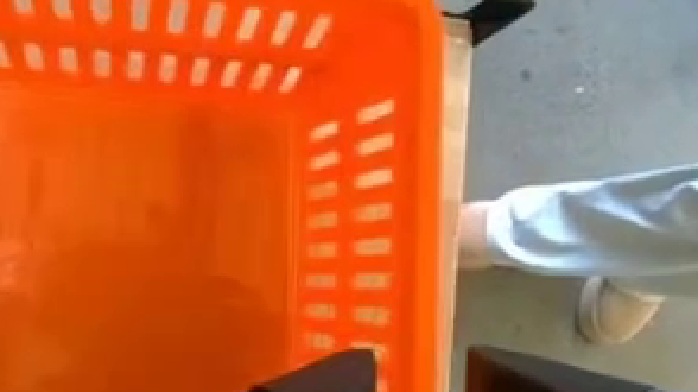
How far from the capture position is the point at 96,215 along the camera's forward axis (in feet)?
0.632

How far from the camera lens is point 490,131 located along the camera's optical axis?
4.798 feet

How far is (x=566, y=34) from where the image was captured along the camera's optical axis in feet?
5.107

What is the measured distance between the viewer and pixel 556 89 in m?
1.526

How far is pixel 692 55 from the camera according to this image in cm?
164.7

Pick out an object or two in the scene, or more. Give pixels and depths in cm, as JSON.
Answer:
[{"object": "orange basket", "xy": [3, 226], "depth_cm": 18.5}]

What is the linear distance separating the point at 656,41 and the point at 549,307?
62.5 centimetres

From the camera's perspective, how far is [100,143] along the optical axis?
7.61 inches

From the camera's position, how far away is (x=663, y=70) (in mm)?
1615

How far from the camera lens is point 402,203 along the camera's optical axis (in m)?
0.168

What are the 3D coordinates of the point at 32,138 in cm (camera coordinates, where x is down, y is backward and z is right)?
(-1.4, -18.8, -7.8)

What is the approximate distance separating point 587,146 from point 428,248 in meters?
1.438

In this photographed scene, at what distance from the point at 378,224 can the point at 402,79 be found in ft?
0.108

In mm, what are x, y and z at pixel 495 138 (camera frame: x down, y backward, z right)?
(-105, -1461, 274)
